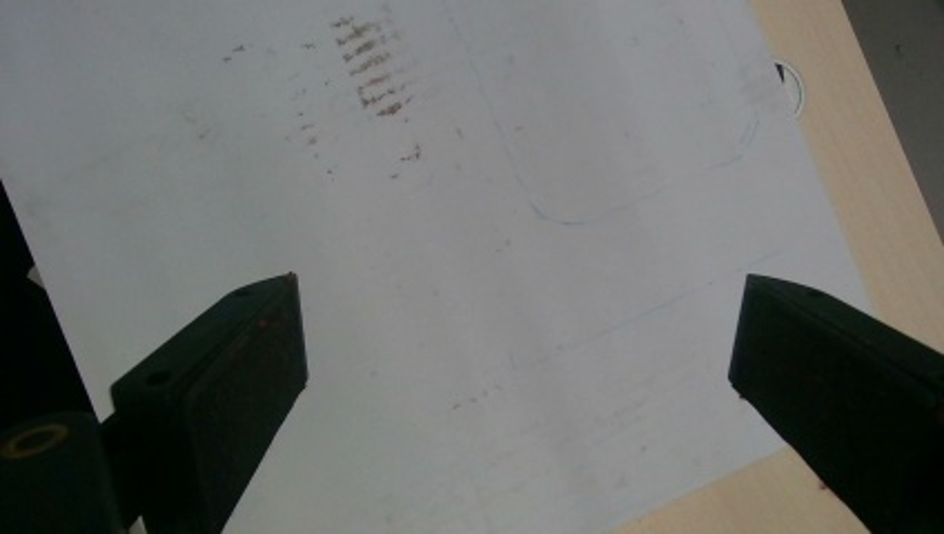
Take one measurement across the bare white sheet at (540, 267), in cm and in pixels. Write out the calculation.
Real span ≈ 54.7 cm
Opposite edges: (41, 267), (853, 267)
Span in pixels = 853 - 41 = 812 px
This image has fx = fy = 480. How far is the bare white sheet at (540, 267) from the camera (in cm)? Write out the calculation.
Distance from the camera = focal length * real span / span in pixels = 480 * 54.7 / 812 = 32.3 cm
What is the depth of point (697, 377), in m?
0.332
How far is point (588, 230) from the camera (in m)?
0.328
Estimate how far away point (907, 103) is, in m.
1.184
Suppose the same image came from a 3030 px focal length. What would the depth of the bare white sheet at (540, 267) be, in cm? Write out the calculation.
Distance from the camera = focal length * real span / span in pixels = 3030 * 54.7 / 812 = 204.1 cm
